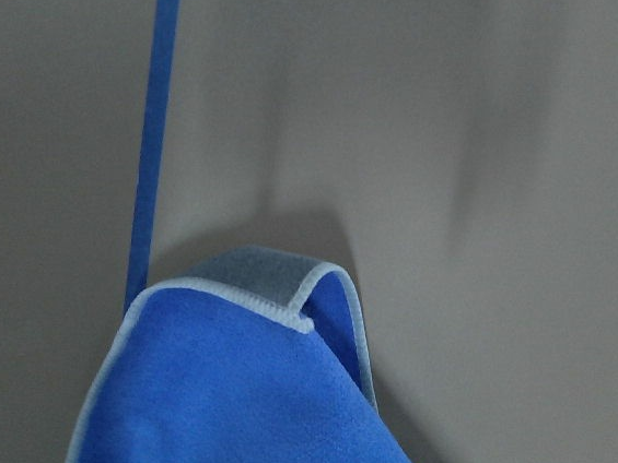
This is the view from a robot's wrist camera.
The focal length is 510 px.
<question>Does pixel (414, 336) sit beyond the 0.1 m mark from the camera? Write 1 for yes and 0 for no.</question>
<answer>1</answer>
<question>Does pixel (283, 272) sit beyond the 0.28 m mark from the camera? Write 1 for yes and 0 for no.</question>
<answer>0</answer>
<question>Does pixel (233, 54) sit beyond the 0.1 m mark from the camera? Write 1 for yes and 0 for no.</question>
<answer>1</answer>
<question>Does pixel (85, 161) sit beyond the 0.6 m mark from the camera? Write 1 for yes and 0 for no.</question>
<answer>0</answer>
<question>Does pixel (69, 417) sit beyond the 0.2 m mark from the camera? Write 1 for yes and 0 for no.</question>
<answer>1</answer>
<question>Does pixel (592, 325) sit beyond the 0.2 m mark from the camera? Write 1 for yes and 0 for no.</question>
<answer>1</answer>
